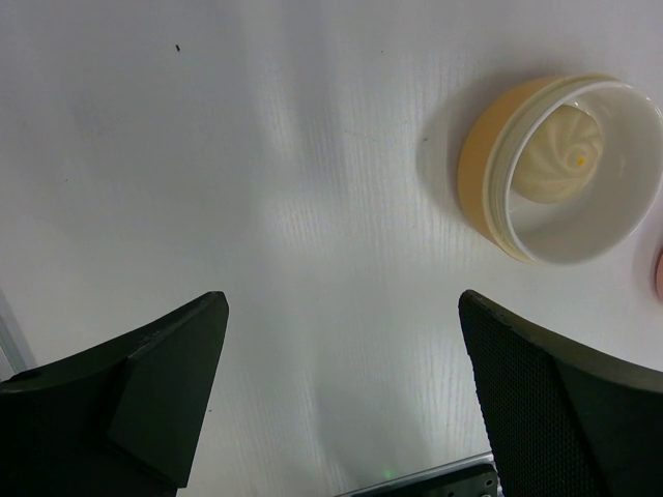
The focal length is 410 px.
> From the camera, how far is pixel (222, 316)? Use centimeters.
14 cm.
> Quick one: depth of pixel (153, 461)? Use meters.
0.09 m.
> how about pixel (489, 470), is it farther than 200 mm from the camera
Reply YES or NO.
YES.
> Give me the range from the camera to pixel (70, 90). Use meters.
0.21 m.
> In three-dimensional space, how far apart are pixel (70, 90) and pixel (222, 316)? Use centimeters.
15 cm.
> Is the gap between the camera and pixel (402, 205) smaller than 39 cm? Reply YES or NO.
YES.
